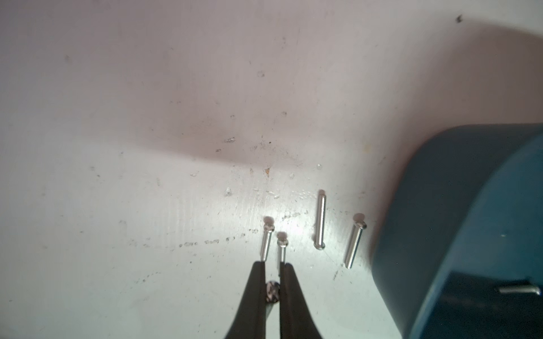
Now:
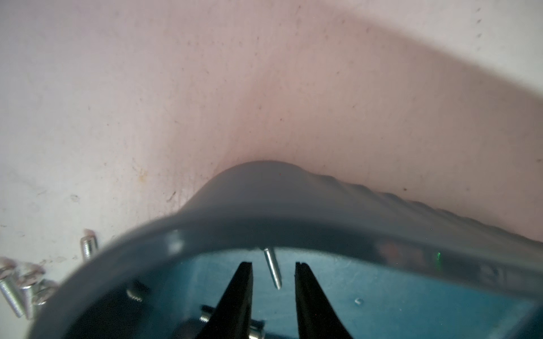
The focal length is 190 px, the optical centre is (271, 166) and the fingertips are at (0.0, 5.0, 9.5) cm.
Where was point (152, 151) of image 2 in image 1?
[377, 130]
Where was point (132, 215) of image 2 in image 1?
[352, 177]
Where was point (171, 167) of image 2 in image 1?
[386, 140]
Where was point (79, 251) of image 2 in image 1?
[314, 207]
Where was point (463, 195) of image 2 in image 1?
out of view
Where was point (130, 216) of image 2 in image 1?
[351, 178]
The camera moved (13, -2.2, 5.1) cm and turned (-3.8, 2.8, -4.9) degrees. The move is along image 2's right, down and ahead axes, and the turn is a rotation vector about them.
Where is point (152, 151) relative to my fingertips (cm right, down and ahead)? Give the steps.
Same point in image 1: (377, 130)
Lens distortion: small
Corrected for the turn = (377, 130) rotated by (3.8, -2.8, 4.9) degrees = (370, 127)
Parallax in x = 370 − 152 = 218 px
Pixels from centre = 370 − 271 = 99 px
Depth = (focal length × move right − pixels from centre × move ahead) ÷ parallax = (190 × 13 − 99 × 5.1) ÷ 218 = (2470 − 504.9) ÷ 218 = 1965.1 ÷ 218 = 9.0 cm
Right of the camera = (x − centre x) × depth ÷ focal length = (152 − 271) × 9.0 ÷ 190 = -5.6 cm
Down from the camera = (y − centre y) × depth ÷ focal length = (151 − 166) × 9.0 ÷ 190 = -0.7 cm
Offset = (right, down, depth) − fingertips = (-5.6, -0.7, 9.0) − (0.0, 5.0, 9.5) = (-5.6, -5.7, -0.5) cm
Would closing now pinch that exact spot? no
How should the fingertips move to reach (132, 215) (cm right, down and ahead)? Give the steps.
Same point in image 1: (352, 177)
Lens distortion: small
Corrected for the turn = (352, 177) rotated by (3.8, -2.8, 4.9) degrees = (340, 171)
Parallax in x = 340 − 132 = 208 px
Pixels from centre = 340 − 271 = 69 px
Depth = (focal length × move right − pixels from centre × move ahead) ÷ parallax = (190 × 13 − 69 × 5.1) ÷ 208 = (2470 − 351.9) ÷ 208 = 2118.1 ÷ 208 = 10.2 cm
Right of the camera = (x − centre x) × depth ÷ focal length = (132 − 271) × 10.2 ÷ 190 = -7.5 cm
Down from the camera = (y − centre y) × depth ÷ focal length = (215 − 166) × 10.2 ÷ 190 = 2.6 cm
Offset = (right, down, depth) − fingertips = (-7.5, 2.6, 10.2) − (0.0, 5.0, 9.5) = (-7.5, -2.4, 0.7) cm
Would closing now pinch that exact spot? no
